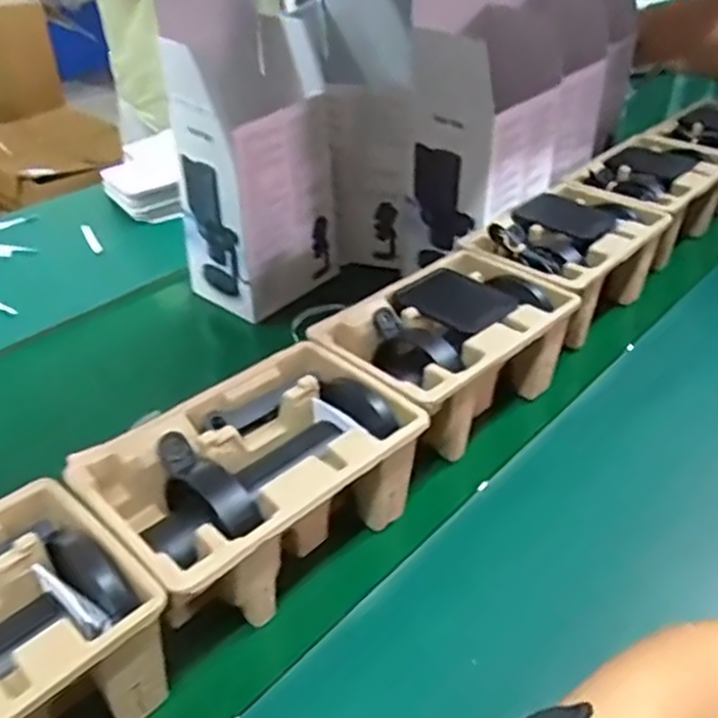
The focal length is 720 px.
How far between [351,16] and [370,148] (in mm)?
191

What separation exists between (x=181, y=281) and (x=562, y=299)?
46.9 cm

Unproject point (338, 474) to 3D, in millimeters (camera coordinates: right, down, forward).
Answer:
(-15, 80, 502)

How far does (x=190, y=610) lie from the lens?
1.684 feet

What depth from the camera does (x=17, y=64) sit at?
1.986 meters

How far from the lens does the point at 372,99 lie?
0.815 metres

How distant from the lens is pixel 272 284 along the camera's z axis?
0.835 meters

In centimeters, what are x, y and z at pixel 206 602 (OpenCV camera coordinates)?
(-10.9, 17.5, 51.7)

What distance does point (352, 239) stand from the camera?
3.052ft

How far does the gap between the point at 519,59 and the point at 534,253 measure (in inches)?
11.19

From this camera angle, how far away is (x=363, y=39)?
0.916 m

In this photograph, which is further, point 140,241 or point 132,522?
point 140,241

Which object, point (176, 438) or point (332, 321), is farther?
point (332, 321)

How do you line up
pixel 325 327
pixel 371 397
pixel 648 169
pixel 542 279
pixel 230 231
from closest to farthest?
1. pixel 371 397
2. pixel 325 327
3. pixel 542 279
4. pixel 230 231
5. pixel 648 169

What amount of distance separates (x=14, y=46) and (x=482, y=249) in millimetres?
1770

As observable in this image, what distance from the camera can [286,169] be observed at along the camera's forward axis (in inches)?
30.68

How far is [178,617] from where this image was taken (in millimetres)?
510

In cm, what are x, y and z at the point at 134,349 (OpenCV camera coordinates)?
(-28.7, -1.2, 92.3)

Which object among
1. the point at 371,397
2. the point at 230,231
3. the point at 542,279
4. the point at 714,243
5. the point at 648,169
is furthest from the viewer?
the point at 714,243

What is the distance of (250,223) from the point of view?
2.548ft

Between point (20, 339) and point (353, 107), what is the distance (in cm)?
46.2

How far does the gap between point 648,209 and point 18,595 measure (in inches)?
29.75

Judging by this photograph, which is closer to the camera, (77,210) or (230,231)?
(230,231)
